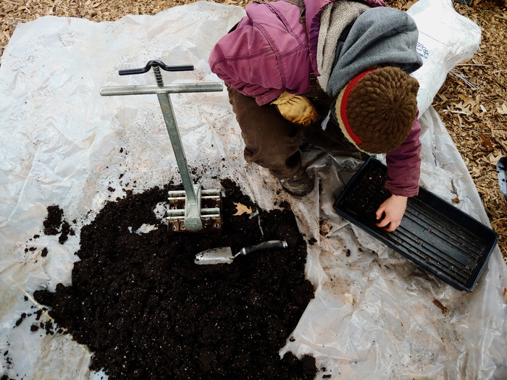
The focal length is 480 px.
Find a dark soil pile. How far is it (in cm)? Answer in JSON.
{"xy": [186, 295], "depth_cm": 147.9}
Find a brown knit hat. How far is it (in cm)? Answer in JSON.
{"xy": [378, 109], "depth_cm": 104.4}
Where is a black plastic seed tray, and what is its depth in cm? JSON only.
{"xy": [421, 228], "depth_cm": 161.0}
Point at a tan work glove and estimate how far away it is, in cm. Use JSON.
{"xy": [296, 108], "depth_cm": 137.3}
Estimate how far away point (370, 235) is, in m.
1.592
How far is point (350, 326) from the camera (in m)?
1.453
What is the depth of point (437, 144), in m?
1.771
